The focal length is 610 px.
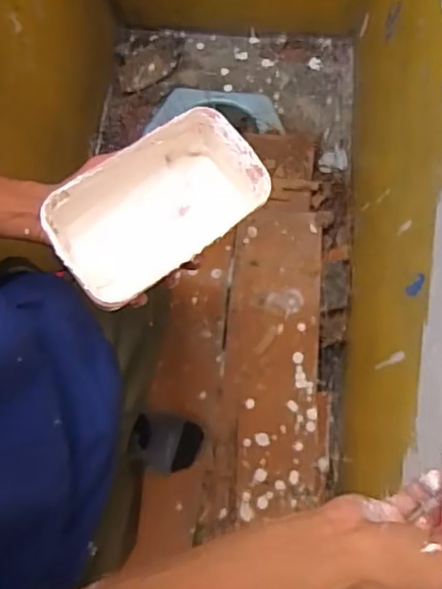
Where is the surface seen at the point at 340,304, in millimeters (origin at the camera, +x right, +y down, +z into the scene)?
(250, 8, 1315)

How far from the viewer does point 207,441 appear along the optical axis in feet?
4.609

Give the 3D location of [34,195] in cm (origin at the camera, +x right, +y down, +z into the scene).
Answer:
(-17.2, -9.5, 55.7)

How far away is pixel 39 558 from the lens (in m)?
0.518

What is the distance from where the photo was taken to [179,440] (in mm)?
1419

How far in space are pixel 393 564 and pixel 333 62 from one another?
130.2 cm

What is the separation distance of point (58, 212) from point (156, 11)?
1046mm

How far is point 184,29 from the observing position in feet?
4.742

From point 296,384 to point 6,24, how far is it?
36.31 inches

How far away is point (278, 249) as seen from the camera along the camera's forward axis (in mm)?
1353

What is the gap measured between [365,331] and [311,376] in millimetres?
157

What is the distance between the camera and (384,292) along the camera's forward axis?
1.274 metres

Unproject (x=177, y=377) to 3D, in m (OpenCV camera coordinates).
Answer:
(-0.096, 0.166, 1.425)

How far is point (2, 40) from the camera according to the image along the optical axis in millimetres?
842

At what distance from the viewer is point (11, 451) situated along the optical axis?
0.436 m

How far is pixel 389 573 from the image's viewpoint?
418 mm
